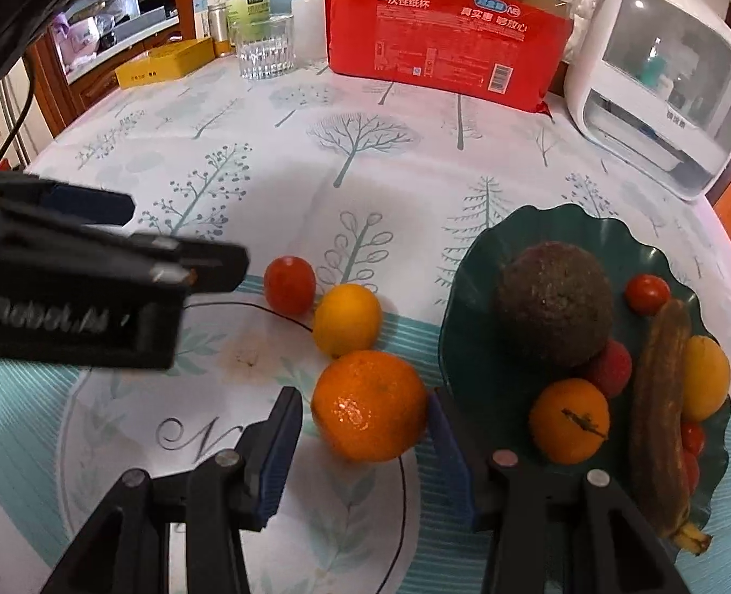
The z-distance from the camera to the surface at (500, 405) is 13.5 centimeters.
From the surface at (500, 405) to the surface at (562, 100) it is 53.0 centimeters.
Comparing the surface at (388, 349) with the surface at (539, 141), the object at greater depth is the surface at (539, 141).
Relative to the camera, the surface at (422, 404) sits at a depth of 11.5 centimeters.
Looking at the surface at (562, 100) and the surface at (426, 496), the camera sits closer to the surface at (426, 496).
